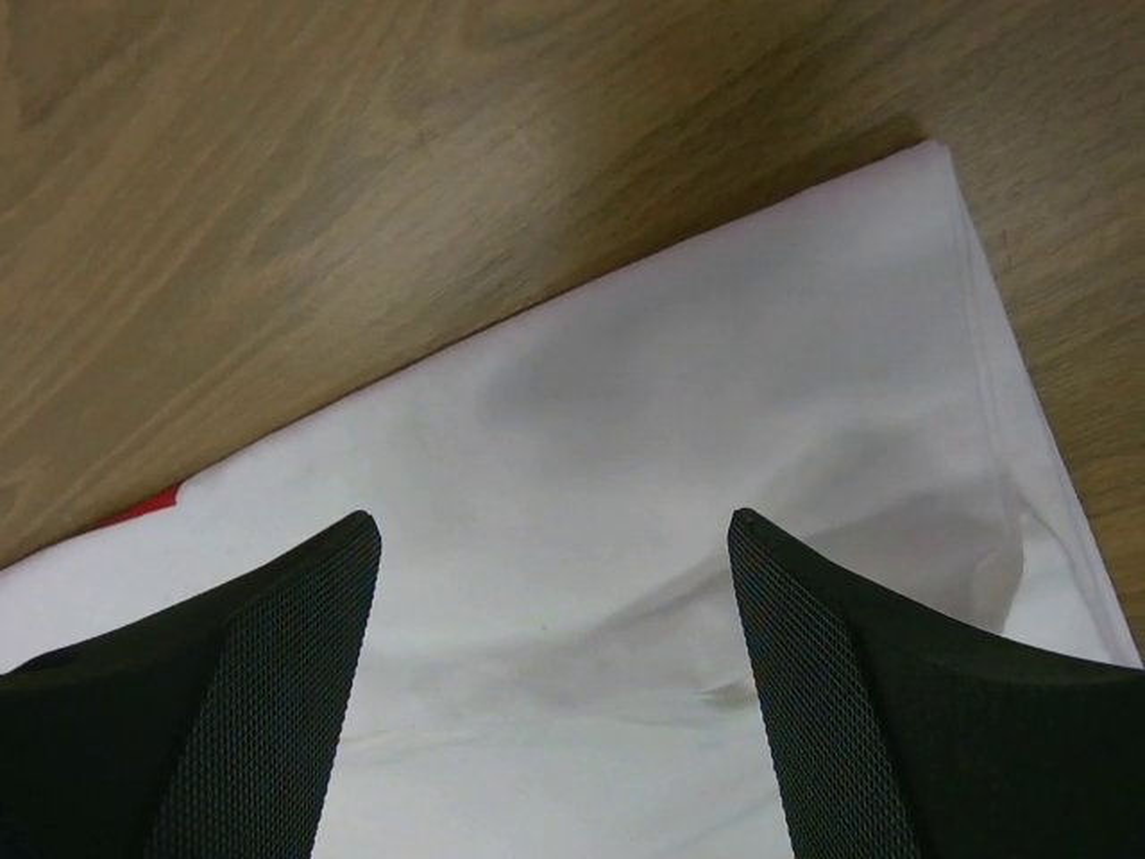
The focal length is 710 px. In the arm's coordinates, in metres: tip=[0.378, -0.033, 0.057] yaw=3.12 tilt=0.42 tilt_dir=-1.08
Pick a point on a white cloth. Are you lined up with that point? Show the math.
White cloth: pixel (809, 365)
Going straight down, the gripper lands at: (588, 431)
Gap right in the image ≈ 0.054 m
Gap up in the image ≈ 0.023 m
Image right, in the arm's axes = (cos(yaw), sin(yaw)) = (cos(3.12), sin(3.12)) = (-1.000, 0.022)
Image up, in the arm's axes = (-sin(yaw), cos(yaw)) = (-0.022, -1.000)
Move = gap right × image right + gap up × image up = 0.054 × (-1.000, 0.022) + 0.023 × (-0.022, -1.000) = (-0.055, -0.022) m
Target = tip + move = (0.378, -0.033) + (-0.055, -0.022) = (0.323, -0.055) m
Distance to move = √((-0.055)² + (-0.022)²) = 0.059 m
Lined up (within 0.02 m)? 0.059 ≥ 0.02, so no
